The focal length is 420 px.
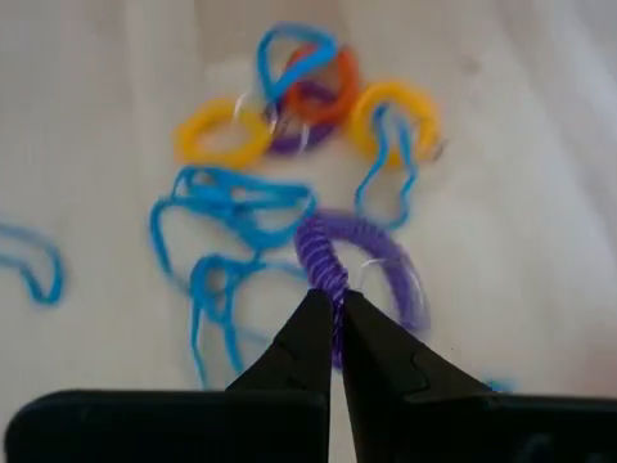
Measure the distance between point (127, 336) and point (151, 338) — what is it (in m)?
0.01

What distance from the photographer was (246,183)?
0.716 feet

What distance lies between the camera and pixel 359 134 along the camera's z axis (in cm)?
23.0

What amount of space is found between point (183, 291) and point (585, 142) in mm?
229

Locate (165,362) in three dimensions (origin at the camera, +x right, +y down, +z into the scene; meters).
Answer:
(-0.067, 0.061, 0.191)

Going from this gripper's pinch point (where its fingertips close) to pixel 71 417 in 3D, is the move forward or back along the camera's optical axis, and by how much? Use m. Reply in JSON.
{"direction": "back", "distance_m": 0.075}

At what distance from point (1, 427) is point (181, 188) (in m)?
0.14

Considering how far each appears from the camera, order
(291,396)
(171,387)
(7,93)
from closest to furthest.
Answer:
1. (291,396)
2. (171,387)
3. (7,93)

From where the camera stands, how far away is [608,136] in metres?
0.23

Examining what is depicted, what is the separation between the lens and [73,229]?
0.692 ft

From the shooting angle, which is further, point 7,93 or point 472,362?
point 7,93

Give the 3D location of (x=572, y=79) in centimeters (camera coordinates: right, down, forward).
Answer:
(15.2, -8.8, 24.6)

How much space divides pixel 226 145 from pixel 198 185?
2.8cm

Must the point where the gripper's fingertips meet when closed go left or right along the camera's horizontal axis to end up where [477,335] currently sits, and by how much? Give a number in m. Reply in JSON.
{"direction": "right", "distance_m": 0.074}

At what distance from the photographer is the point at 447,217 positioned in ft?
0.71

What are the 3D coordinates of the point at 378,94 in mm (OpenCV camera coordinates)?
(39, -76, 234)

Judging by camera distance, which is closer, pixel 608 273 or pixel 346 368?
pixel 346 368

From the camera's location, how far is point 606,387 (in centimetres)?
19.2

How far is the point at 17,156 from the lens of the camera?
224 mm

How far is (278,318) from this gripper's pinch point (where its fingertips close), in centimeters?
9.3

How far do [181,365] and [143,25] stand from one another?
0.21 metres

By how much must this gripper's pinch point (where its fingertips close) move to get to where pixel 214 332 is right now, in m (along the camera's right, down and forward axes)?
(-0.050, 0.028, 0.086)

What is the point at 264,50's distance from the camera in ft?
0.81

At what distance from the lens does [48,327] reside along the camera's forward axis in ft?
0.64

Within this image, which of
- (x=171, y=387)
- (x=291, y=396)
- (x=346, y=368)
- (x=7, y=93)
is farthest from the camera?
(x=7, y=93)

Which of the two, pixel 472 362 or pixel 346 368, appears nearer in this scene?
pixel 346 368
